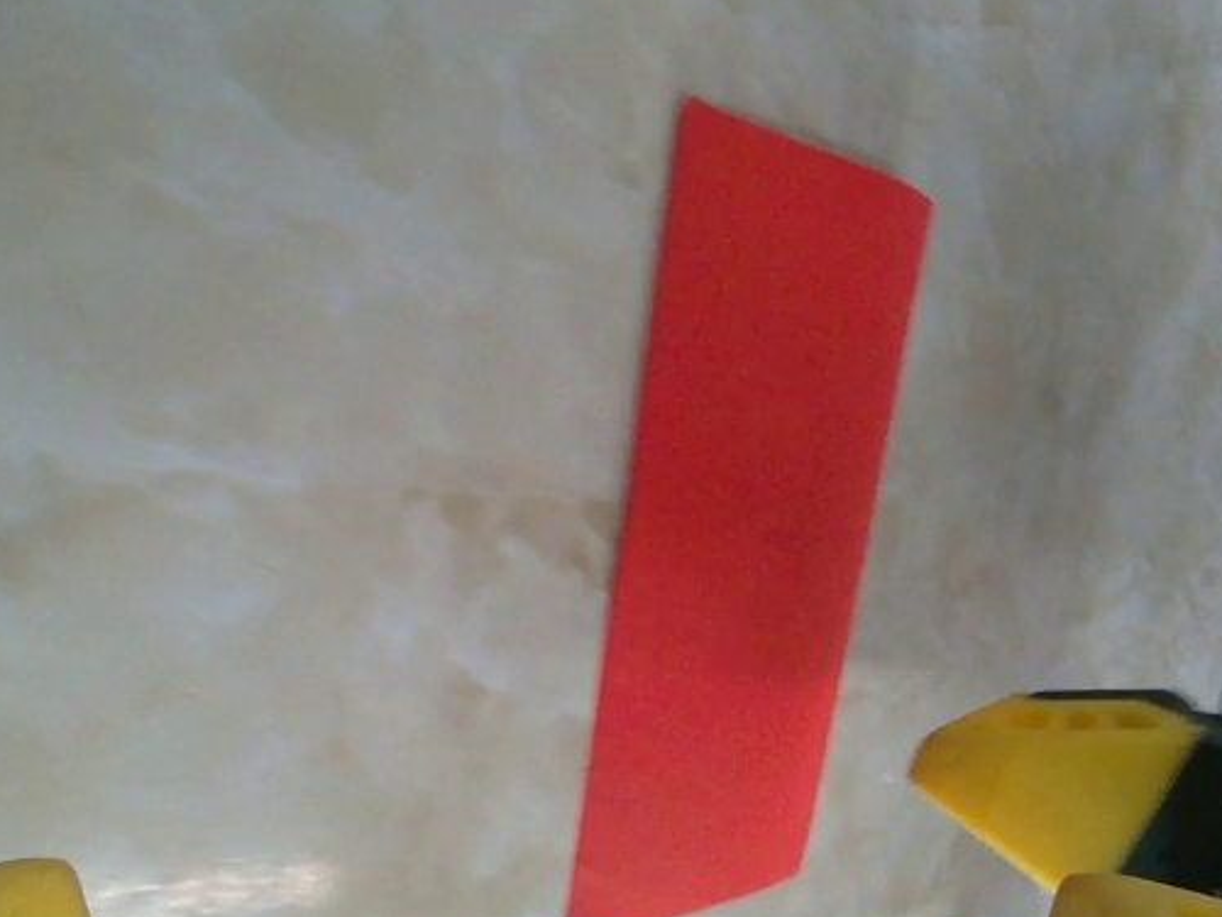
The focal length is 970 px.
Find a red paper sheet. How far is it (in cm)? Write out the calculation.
Position in the image: (795, 245)
Edges: (699, 907), (807, 144)
Span in pixels = √((807 - 699)² + (907 - 144)²) = 771 px
Real span ≈ 20.0 cm
Depth = focal length · real span / span in pixels = 970 · 20.0 / 771 = 25.2 cm
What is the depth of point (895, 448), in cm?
28.5
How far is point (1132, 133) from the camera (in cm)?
35.1
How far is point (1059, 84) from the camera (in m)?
0.30
